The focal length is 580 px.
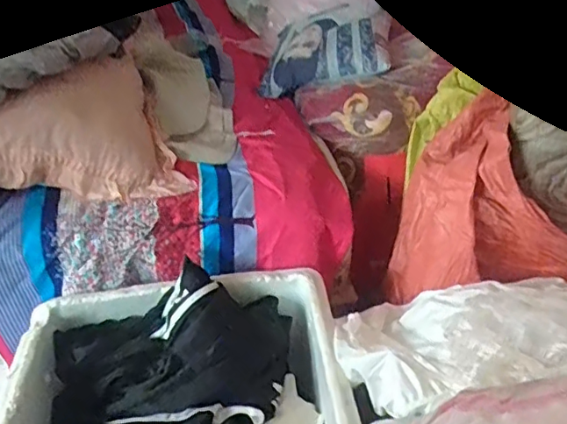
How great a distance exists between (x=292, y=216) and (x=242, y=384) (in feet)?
0.89

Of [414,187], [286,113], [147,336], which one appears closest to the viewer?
[147,336]

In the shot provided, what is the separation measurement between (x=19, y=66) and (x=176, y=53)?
20.13 inches

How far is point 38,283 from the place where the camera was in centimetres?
98.2

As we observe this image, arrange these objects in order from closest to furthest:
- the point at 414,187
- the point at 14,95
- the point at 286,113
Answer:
the point at 14,95 → the point at 414,187 → the point at 286,113

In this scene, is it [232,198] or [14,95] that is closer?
[14,95]

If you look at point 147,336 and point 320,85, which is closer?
point 147,336

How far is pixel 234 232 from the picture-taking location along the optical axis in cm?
94.0

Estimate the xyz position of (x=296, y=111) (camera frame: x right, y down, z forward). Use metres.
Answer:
(0.027, -0.210, 1.211)

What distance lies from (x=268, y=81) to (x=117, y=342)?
2.158 ft

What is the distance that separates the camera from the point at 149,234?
3.017 feet

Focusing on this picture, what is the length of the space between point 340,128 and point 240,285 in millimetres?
410

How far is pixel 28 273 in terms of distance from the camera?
96.3cm

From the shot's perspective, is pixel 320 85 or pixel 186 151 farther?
pixel 320 85

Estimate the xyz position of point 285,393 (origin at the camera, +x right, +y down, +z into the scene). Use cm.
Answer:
(0.3, 28.6, 90.9)

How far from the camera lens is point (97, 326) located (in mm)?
926

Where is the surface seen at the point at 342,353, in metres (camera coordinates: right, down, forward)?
(0.080, 0.192, 0.784)

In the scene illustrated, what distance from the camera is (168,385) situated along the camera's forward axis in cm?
82.7

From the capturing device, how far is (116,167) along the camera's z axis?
0.96 meters

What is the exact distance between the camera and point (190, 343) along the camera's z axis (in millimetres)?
860

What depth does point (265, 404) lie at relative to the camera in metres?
0.87

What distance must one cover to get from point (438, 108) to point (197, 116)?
1.486ft

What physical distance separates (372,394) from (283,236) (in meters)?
0.29
